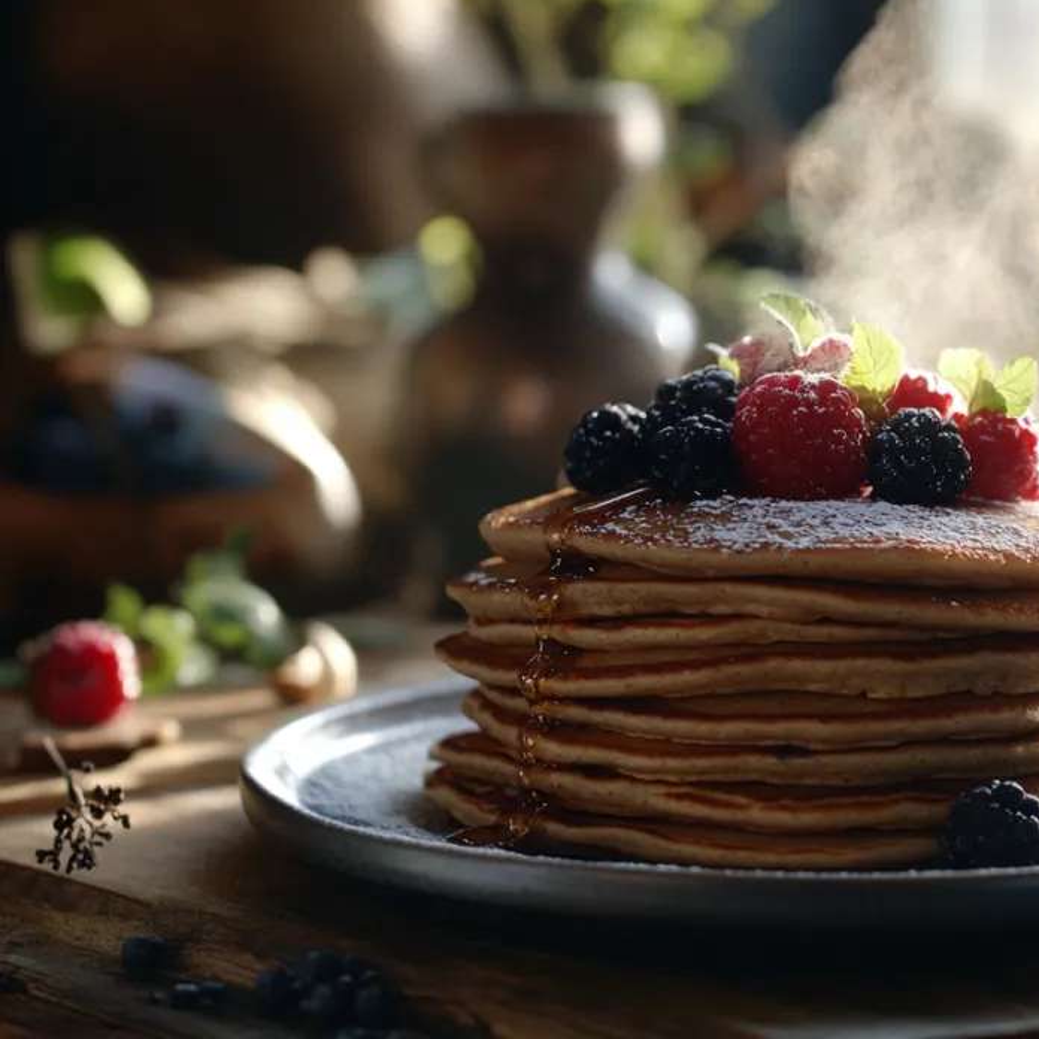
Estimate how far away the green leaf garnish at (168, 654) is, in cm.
102.7
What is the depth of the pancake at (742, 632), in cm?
79.3
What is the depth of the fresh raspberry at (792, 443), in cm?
82.3
